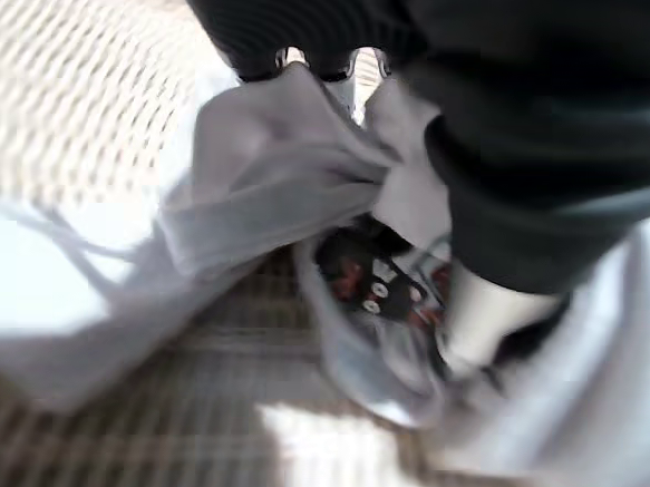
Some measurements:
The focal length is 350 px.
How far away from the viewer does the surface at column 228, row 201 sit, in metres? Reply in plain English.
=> The depth of the surface at column 228, row 201 is 0.115 metres.
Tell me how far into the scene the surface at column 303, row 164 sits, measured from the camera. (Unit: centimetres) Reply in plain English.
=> The camera sees the surface at column 303, row 164 at a depth of 11.1 centimetres.
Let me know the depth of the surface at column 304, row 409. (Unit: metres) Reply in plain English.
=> The surface at column 304, row 409 lies at roughly 0.123 metres from the camera.
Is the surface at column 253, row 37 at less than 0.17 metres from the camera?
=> Yes.
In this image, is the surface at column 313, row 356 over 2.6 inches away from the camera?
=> Yes.
